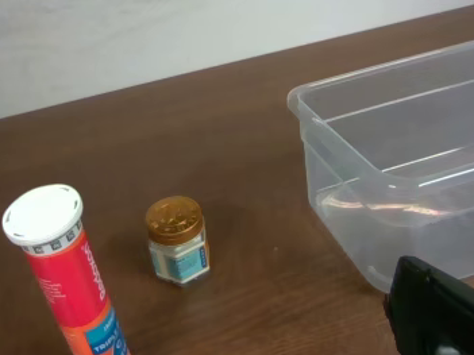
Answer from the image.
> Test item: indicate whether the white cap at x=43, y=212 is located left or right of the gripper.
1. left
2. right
1.
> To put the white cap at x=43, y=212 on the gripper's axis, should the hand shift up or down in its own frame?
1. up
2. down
2.
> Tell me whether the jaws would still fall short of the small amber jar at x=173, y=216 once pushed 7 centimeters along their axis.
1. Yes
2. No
1.
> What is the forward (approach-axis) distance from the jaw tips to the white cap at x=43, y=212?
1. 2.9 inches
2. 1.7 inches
1.
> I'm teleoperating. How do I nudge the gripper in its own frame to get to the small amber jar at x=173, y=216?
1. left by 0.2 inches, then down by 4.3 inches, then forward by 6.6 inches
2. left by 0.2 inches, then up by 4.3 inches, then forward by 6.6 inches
1.
